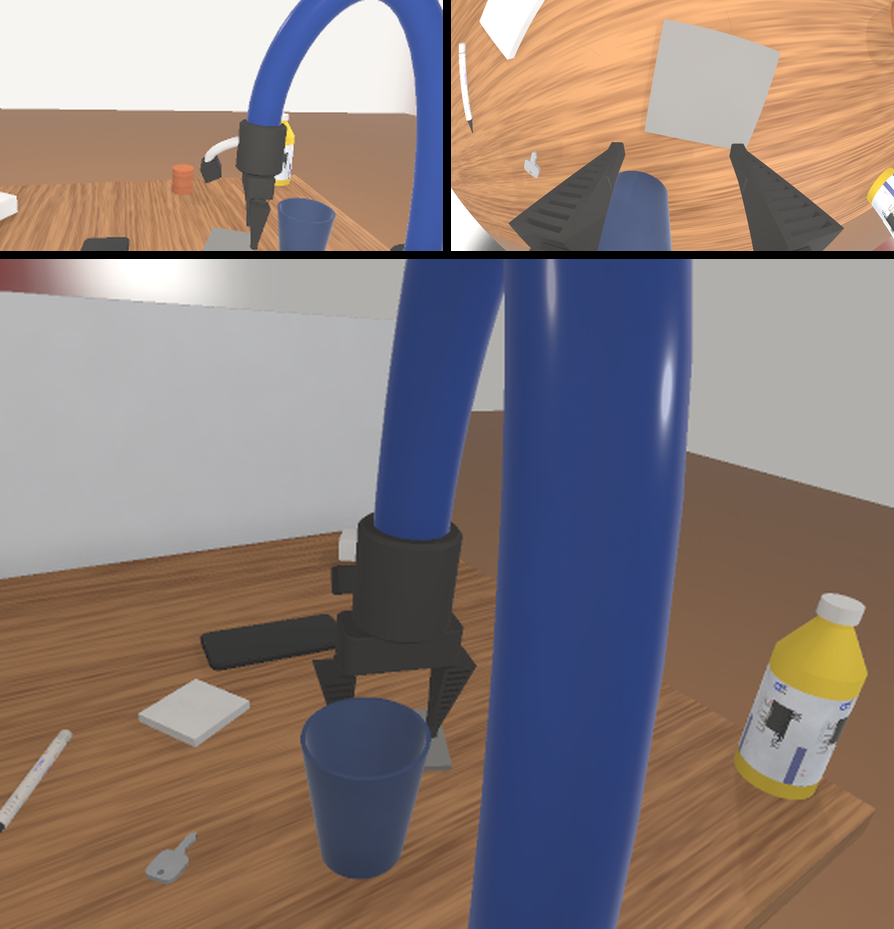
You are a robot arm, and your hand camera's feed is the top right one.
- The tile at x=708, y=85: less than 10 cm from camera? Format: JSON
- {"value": false}
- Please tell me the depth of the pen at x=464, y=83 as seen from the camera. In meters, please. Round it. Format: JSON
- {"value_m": 0.13}
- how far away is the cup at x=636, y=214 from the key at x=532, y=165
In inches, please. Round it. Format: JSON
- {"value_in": 6}
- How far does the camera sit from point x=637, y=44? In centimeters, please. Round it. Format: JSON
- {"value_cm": 12}
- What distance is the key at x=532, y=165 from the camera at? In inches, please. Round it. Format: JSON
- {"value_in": 7}
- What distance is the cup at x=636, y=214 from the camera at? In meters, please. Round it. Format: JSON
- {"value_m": 0.11}
